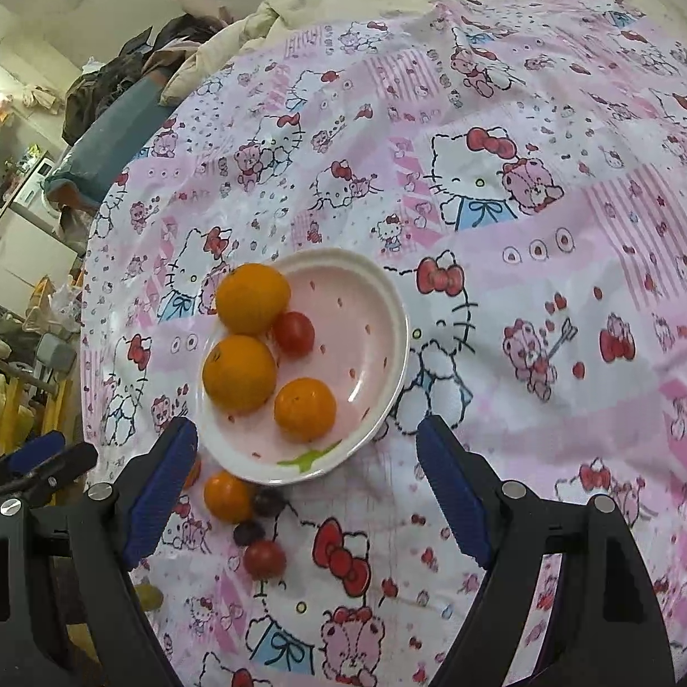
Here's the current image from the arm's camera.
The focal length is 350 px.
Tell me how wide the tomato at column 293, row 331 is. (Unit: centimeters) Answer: 3.2 cm
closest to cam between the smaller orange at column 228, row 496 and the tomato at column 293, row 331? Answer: the smaller orange
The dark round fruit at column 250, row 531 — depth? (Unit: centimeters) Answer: 22.9 cm
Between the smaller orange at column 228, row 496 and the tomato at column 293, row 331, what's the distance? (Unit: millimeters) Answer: 137 mm
